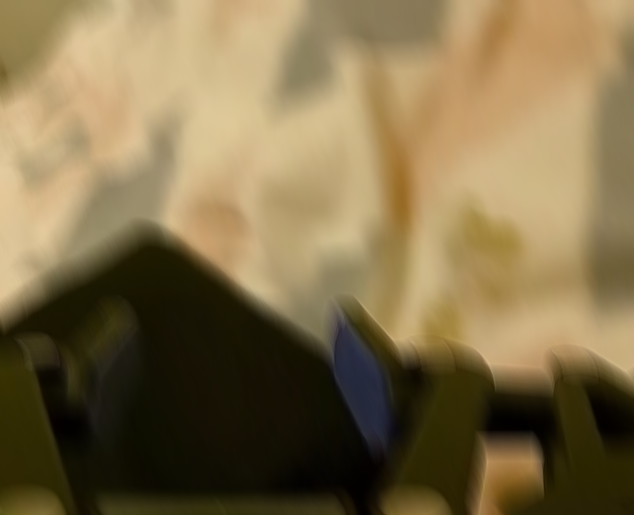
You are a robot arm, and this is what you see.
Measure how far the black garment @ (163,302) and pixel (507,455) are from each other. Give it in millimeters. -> 160mm
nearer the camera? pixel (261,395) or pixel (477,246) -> pixel (261,395)
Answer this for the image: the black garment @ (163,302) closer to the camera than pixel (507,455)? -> no
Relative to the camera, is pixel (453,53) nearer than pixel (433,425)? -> no
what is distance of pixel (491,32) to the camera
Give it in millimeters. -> 359mm
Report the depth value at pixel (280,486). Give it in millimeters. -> 198mm
